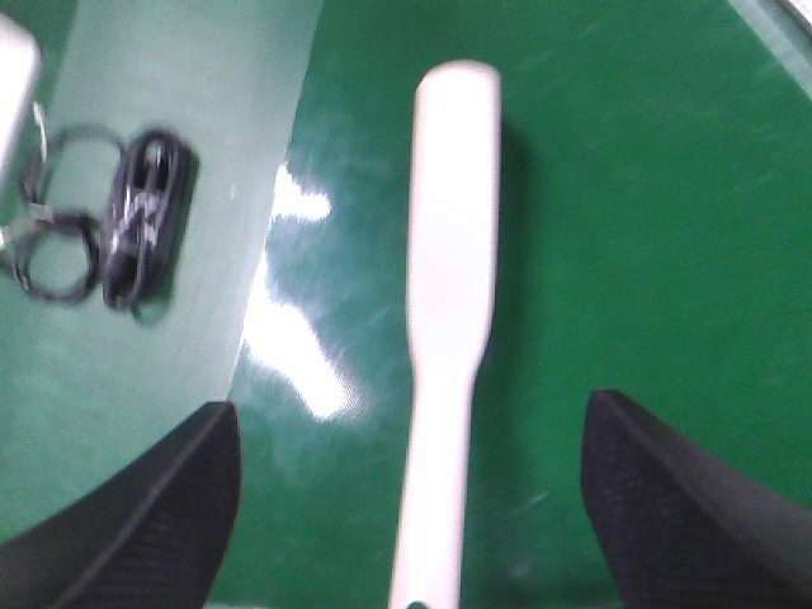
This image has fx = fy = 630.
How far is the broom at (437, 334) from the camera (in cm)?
27.6
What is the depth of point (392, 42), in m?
0.361
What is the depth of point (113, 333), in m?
0.341
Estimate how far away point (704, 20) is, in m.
0.347
